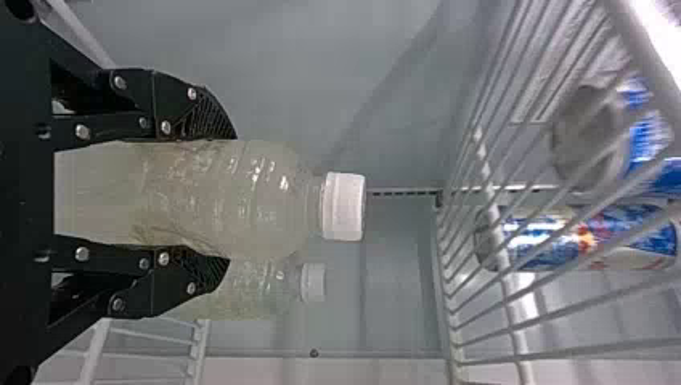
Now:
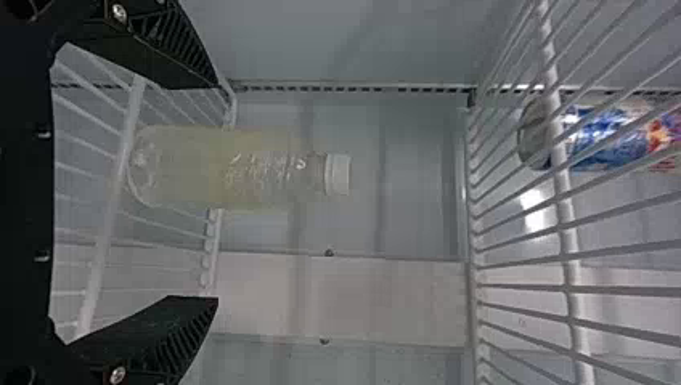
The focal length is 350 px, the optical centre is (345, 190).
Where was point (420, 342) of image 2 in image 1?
out of view
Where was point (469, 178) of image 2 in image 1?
[443, 273]
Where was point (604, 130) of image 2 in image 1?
[539, 236]
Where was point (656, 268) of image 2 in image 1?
[634, 357]
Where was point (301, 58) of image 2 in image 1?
hidden
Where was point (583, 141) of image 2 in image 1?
[524, 246]
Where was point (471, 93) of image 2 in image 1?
[438, 196]
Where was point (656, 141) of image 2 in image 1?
[585, 245]
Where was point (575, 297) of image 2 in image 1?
out of view
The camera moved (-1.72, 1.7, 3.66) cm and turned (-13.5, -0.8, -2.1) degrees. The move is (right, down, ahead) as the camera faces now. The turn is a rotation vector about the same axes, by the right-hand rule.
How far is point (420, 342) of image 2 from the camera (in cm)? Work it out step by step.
In image 1: out of view, so can't triangulate
Depth ≈ 34.7 cm
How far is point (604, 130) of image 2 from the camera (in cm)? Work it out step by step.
In image 1: (539, 236)
Lens distortion: small
With the camera's turn undone = (539, 236) rotated by (13.5, 0.8, 2.1) degrees = (544, 160)
Disparity in x = 544 - 604 = -60 px
Pixels from centre = 544 - 345 = 199 px
Depth = (focal length · move right - pixels from centre · move ahead) / disparity = (350 · (-1.72) - 199 · 3.66) / (-60) = (-602 - 728.34) / (-60) = -1330.34 / (-60) = 22.2 cm
